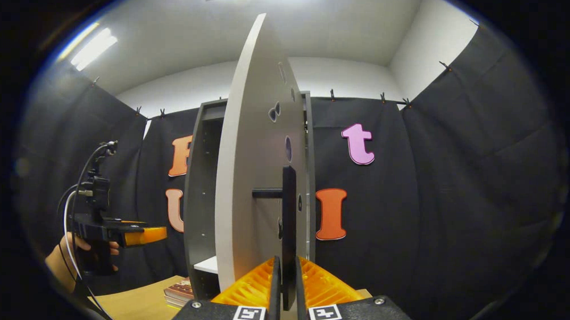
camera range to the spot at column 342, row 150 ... 710 millimeters
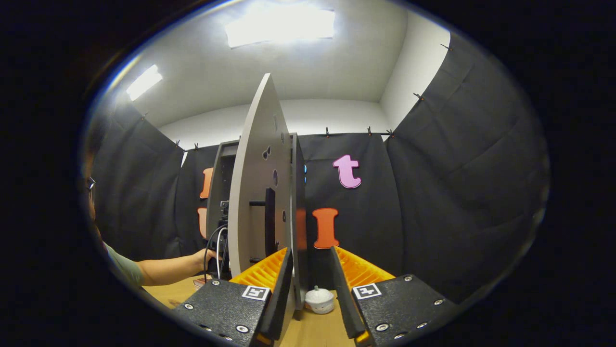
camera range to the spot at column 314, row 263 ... 615 millimeters
